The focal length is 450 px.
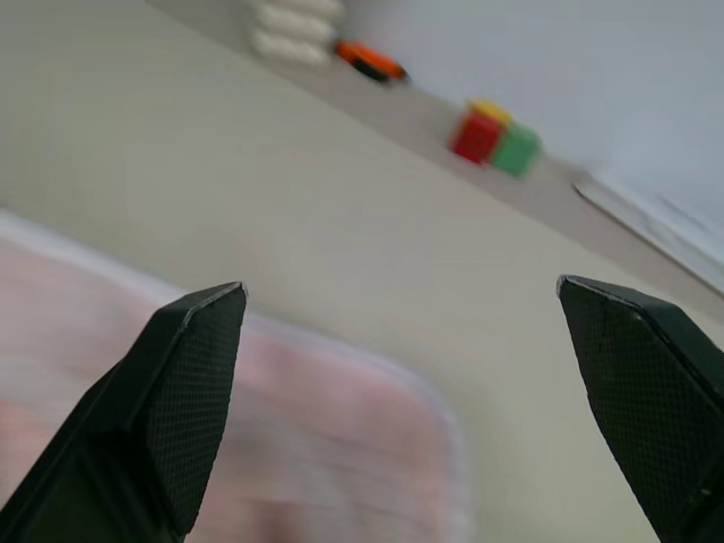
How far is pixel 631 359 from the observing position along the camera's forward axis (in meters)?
0.074

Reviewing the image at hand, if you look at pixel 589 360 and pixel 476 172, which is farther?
pixel 476 172

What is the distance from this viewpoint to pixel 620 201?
18.17 inches

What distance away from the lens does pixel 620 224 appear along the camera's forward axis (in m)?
0.462

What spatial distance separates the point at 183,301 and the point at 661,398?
3.19 inches

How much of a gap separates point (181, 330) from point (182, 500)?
0.026 metres

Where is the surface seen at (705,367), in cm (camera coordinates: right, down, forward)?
(4.8, 1.3, 6.1)

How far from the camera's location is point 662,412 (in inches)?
2.61

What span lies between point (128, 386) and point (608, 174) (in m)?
0.524

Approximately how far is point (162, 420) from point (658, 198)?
541 mm

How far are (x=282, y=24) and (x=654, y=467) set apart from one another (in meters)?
0.520

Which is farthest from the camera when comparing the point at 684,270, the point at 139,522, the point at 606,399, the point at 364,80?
the point at 364,80

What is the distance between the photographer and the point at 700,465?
0.060 m

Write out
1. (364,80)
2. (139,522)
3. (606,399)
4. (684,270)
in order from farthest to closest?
1. (364,80)
2. (684,270)
3. (606,399)
4. (139,522)

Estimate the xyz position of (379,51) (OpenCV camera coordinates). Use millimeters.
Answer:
(29, -295, 601)

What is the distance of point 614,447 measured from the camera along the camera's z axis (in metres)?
0.079

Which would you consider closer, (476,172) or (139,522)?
(139,522)

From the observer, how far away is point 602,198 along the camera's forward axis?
473mm

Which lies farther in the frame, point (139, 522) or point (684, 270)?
point (684, 270)

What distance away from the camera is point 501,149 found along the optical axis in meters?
0.457

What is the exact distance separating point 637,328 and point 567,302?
0.083 ft

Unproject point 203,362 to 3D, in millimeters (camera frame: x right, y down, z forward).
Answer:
(-27, 16, 76)

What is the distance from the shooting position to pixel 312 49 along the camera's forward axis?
1.646 ft
